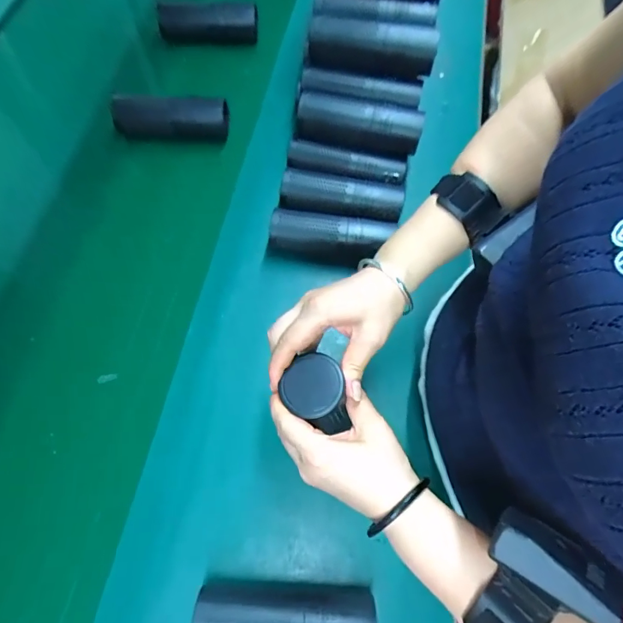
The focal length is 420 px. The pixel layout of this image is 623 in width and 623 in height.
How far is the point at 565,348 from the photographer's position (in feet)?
0.591

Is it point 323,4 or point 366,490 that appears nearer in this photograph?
point 366,490

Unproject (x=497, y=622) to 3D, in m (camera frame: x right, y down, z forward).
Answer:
(0.110, 0.183, 0.250)

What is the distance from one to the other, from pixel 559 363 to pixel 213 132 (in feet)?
1.970

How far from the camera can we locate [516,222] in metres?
0.332

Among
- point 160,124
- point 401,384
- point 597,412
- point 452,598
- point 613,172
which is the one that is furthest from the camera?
point 160,124

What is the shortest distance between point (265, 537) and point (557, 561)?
0.992ft

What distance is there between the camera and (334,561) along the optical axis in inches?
17.17

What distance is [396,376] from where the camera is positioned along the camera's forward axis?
507mm

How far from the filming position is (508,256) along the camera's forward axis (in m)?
0.315

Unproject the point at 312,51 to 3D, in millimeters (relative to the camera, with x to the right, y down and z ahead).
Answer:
(2, -339, 552)

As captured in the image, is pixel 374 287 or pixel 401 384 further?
pixel 401 384

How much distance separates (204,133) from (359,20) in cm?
26.8

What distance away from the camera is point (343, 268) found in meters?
0.562

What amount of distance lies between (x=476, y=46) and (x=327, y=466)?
1198 mm

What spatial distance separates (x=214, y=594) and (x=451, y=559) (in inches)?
9.54

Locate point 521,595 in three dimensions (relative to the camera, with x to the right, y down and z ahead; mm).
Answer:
(126, 170, 254)

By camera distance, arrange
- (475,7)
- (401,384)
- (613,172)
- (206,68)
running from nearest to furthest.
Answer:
(613,172) → (401,384) → (206,68) → (475,7)

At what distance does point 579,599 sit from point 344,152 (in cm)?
51.9

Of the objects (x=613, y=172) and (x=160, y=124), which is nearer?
(x=613, y=172)

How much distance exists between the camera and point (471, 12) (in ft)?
3.337

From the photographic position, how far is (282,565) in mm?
437

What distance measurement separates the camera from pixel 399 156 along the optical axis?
1.846 ft
